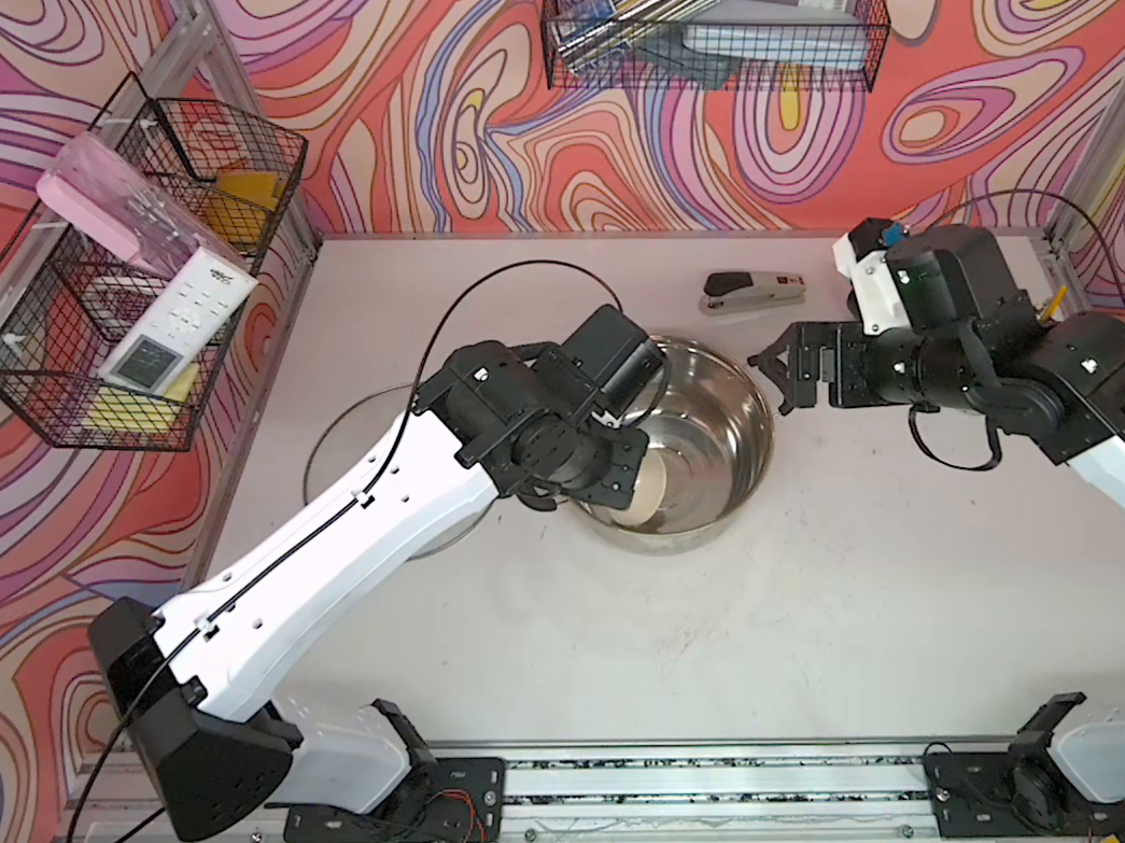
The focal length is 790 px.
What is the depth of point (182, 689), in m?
0.39
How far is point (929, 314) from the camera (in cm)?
51.5
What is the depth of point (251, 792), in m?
0.43
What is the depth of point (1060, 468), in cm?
47.7
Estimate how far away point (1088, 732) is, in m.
0.62
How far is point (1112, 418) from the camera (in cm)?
43.6
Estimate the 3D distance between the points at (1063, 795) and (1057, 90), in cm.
85.1
